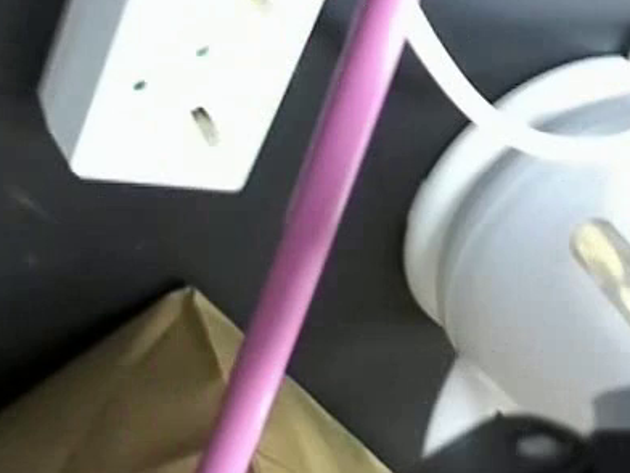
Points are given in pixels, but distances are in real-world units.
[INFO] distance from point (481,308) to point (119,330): 12 cm
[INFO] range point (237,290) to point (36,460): 10 cm
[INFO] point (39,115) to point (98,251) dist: 6 cm
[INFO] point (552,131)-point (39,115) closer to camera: point (39,115)
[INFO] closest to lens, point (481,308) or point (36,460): point (36,460)
